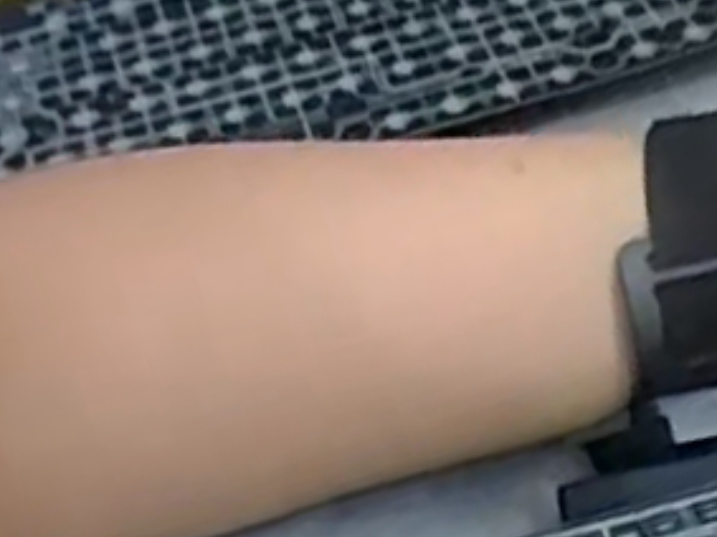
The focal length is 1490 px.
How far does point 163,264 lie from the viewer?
0.344 metres

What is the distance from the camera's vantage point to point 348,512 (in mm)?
384

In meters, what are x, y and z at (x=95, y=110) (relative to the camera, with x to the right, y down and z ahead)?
(-0.086, -0.053, 0.504)

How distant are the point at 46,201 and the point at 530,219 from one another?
0.118 m

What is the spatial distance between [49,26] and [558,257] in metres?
0.265

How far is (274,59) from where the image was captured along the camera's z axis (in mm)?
504

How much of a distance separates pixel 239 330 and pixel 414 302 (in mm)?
39

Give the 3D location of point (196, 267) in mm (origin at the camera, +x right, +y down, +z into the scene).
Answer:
(-36, 0, 341)

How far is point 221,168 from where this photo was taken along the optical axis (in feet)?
1.199

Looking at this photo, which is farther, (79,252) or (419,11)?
(419,11)

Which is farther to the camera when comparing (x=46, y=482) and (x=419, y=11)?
(x=419, y=11)

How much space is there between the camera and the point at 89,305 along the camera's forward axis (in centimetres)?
34.5

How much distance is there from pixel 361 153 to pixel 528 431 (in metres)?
0.078

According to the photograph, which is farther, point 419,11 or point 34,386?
point 419,11

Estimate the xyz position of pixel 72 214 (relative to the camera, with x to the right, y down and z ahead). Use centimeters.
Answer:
(-6.7, -1.3, 36.2)

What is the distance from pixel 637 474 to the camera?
34.3cm

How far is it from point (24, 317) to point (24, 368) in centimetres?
1.1

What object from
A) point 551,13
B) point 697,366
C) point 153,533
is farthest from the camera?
point 551,13

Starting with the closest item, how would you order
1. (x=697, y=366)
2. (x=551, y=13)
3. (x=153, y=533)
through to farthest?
1. (x=697, y=366)
2. (x=153, y=533)
3. (x=551, y=13)

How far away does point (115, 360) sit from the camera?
0.341 metres

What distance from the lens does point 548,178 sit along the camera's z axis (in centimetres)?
33.9

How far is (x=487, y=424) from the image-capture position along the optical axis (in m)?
0.357
